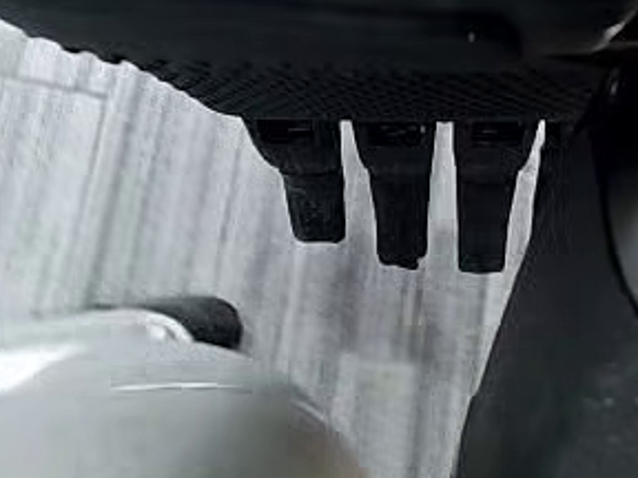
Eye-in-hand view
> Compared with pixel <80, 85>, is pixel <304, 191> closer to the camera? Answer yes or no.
yes
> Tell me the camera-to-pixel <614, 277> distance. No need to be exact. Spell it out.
five centimetres
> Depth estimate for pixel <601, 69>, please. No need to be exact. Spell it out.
seven centimetres
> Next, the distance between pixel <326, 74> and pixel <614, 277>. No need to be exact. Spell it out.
four centimetres
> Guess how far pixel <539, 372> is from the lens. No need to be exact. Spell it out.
six centimetres
